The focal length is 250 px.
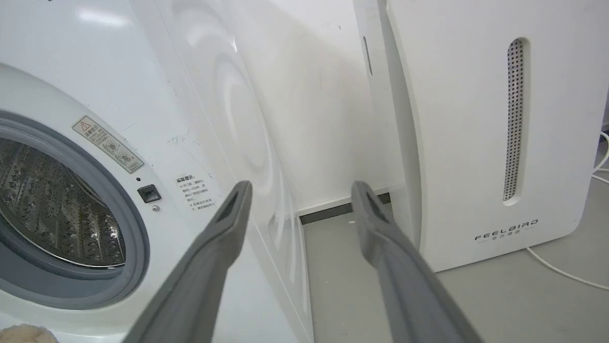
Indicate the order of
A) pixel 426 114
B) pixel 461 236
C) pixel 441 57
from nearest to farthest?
pixel 441 57
pixel 426 114
pixel 461 236

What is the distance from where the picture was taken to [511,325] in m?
0.487

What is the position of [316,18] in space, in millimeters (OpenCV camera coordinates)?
(31, -420, 691)

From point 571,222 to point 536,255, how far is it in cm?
10.7

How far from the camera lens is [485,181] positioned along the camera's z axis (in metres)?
0.494

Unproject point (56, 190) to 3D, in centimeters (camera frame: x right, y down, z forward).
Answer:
(-63.7, 4.9, 60.6)

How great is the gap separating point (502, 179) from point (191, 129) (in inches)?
22.04

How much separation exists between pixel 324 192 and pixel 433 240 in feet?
1.358

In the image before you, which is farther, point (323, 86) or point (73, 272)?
point (323, 86)

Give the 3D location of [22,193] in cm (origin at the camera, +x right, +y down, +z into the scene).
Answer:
(-65.4, 5.2, 53.6)

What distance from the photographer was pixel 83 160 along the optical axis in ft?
0.957

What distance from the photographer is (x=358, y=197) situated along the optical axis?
104mm

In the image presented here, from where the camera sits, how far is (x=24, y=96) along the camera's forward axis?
0.257 metres

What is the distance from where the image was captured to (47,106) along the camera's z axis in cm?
26.3

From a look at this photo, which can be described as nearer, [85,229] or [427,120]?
[427,120]

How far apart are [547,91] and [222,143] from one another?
0.542 m

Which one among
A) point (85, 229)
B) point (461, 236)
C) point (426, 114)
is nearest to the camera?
point (426, 114)

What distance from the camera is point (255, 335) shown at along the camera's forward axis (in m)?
0.417

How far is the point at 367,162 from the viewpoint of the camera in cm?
86.3

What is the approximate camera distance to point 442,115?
0.433 meters

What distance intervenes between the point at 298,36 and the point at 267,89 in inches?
6.65

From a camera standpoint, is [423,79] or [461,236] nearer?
[423,79]

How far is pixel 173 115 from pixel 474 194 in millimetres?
549
